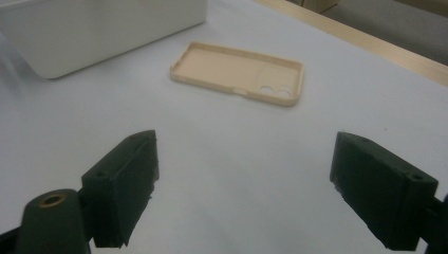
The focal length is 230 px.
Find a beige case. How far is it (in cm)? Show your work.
Location: (240, 66)
Edges: (177, 59), (301, 86)
Span in pixels = √((301 − 177)² + (86 − 59)²) = 127 px
True span ≈ 16.2 cm
Distance = focal length × true span ÷ span in pixels = 230 × 16.2 ÷ 127 = 29.3 cm
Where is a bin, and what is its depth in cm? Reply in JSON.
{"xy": [90, 28], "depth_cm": 27.0}
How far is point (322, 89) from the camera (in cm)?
27.4
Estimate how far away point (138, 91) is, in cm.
27.3
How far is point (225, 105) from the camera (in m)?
0.260
